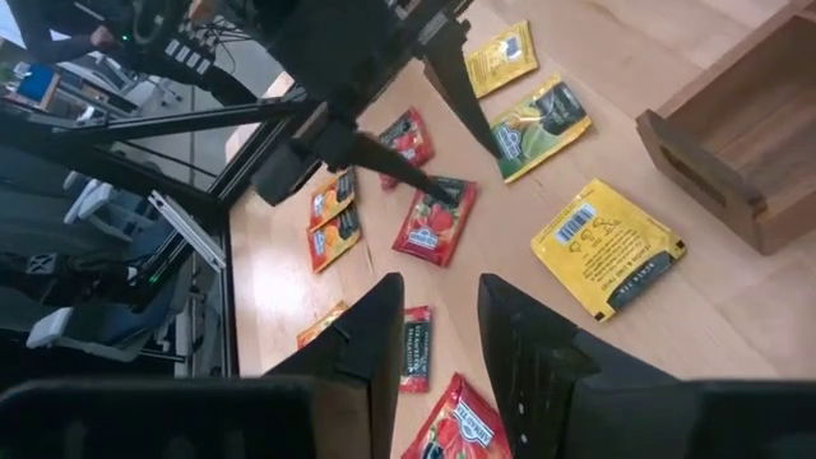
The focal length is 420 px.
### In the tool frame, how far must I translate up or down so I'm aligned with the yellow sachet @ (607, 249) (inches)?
Down 1.8 inches.

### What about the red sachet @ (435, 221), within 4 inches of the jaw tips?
No.

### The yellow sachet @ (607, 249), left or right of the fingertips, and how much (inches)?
Right 4.4 inches.

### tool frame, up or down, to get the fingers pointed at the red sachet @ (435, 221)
Down.

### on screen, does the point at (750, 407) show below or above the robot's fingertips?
Below.

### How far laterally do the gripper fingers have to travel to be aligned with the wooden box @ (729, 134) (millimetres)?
Right 170 millimetres.

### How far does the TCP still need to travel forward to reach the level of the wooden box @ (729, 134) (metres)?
Approx. 0.137 metres.

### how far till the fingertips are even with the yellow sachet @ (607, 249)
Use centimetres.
Approx. 13.6 centimetres.

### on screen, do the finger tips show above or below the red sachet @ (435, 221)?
Below.

